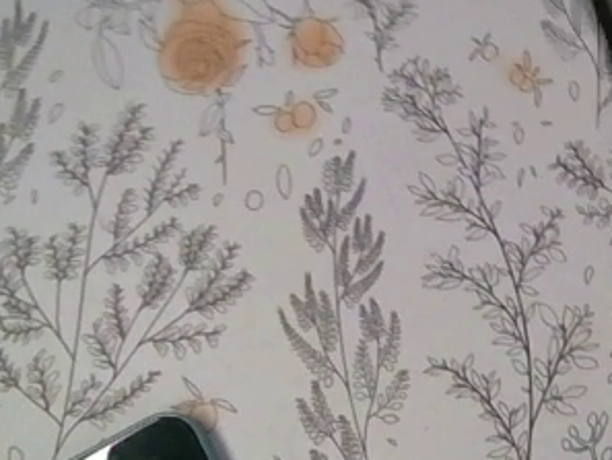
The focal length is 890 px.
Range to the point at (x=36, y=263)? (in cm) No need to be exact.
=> About 30cm
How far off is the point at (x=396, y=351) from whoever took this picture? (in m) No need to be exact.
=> About 0.27m
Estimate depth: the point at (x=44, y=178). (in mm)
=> About 307mm
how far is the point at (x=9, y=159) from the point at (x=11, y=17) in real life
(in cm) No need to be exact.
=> About 5cm
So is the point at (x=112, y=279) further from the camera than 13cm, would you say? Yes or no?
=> Yes
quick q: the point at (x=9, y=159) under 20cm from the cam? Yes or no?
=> No
